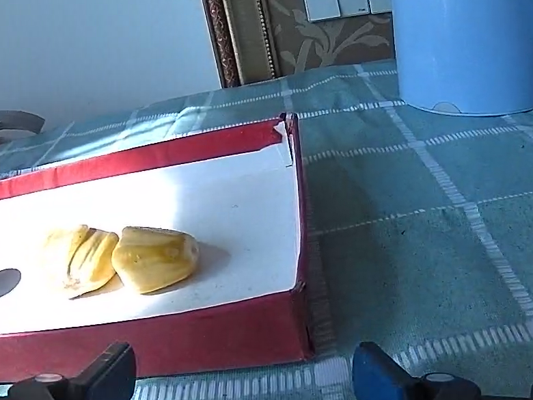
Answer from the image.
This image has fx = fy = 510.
> Estimate the yellow fruit located at column 152, row 260's real width, not how big it looks in the image.
1) 9.7 inches 2) 5.4 inches 3) 1.7 inches 4) 3.0 inches
3
> Depth check: which is nearer the camera, the blue kettle located at column 479, row 25 or the yellow fruit located at column 152, row 260?
1) the yellow fruit 2) the blue kettle
1
> How much distance separates the camera from the red box located at column 224, row 186?
1) 108.5 inches 2) 26.8 inches 3) 54.0 inches 4) 13.3 inches
4
> Please compute the straight-line distance between the yellow fruit located at column 152, row 260 and the red box located at column 224, row 186.
1) 2.0 inches 2) 4.2 inches
2
